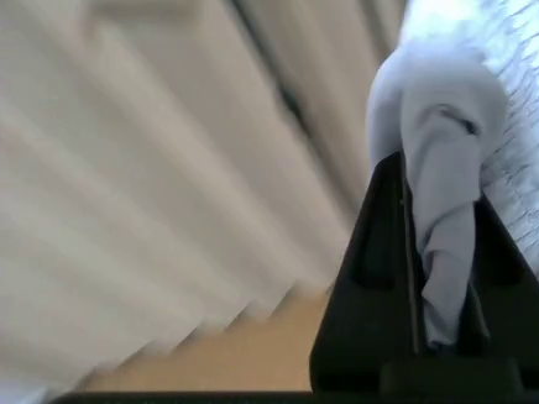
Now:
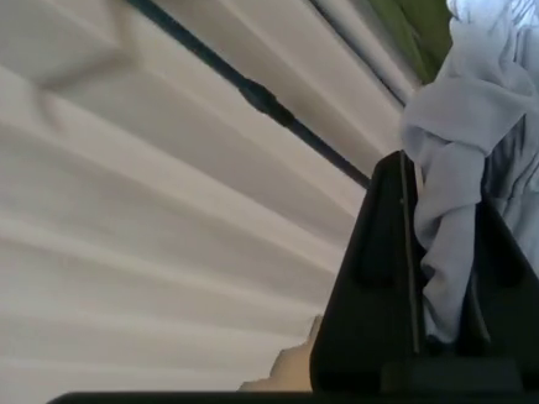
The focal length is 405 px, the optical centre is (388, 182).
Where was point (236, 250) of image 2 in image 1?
[205, 222]
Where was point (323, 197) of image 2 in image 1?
[308, 206]
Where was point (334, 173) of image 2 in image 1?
[328, 190]
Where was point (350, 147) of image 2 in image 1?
[353, 173]
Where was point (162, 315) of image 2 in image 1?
[105, 255]
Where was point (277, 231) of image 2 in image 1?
[251, 221]
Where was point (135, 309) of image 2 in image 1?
[82, 239]
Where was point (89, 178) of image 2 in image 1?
[100, 102]
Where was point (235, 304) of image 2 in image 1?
[180, 272]
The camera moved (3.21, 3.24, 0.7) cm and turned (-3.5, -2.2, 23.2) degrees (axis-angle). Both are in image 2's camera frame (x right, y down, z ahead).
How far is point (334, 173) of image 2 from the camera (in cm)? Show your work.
In image 1: (328, 190)
Lens distortion: small
Corrected for the turn = (328, 190) rotated by (3.5, 2.2, -23.2) degrees = (346, 186)
Disparity in y = 186 - 173 = 13 px
Pixels from centre = 186 - 182 = 4 px
Depth = (focal length * move down - pixels from centre * move ahead) / disparity = (405 * 3.24 - 4 * 0.7) / 13 = (1312.2 - 2.8) / 13 = 1309.4 / 13 = 100.7 cm
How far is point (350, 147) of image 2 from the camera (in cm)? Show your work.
In image 1: (353, 173)
Lens distortion: small
Corrected for the turn = (353, 173) rotated by (3.5, 2.2, -23.2) degrees = (362, 160)
Disparity in y = 160 - 147 = 13 px
Pixels from centre = 160 - 182 = -22 px
Depth = (focal length * move down - pixels from centre * move ahead) / disparity = (405 * 3.24 - (-22) * 0.7) / 13 = (1312.2 - (-15.4)) / 13 = 1327.6 / 13 = 102.1 cm
